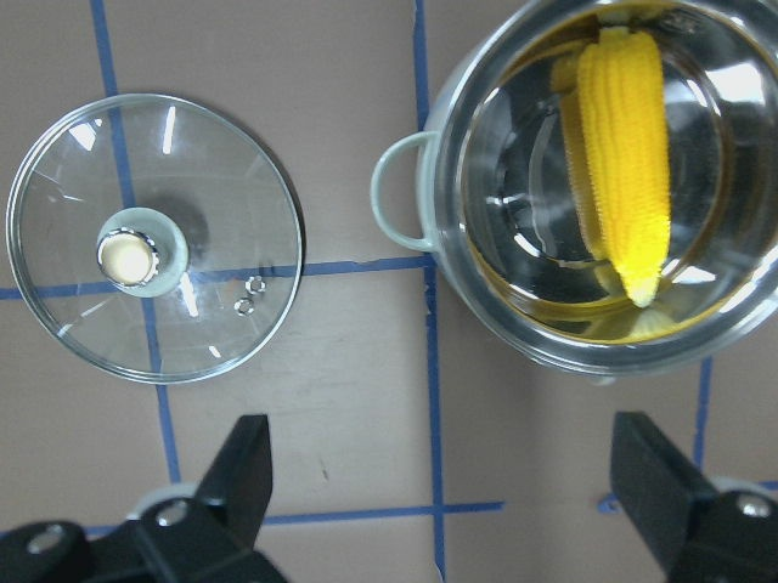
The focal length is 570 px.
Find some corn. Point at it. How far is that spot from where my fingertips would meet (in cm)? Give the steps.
Where the fingertips would meet: at (439, 427), depth ≈ 15.9 cm
Corn: at (620, 69), depth ≈ 35.3 cm
Ahead = object depth − fingertip depth = 35.3 − 15.9 = 19.4 cm
Right of the fingertips ≈ 12.6 cm
Down from the fingertips ≈ -17.5 cm
Distance = √(ahead² + right² + down²) = √(19.4² + 12.6² + (-17.5)²) = 29.0 cm
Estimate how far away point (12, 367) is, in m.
0.49
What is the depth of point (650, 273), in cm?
38.2
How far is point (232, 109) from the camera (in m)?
0.44
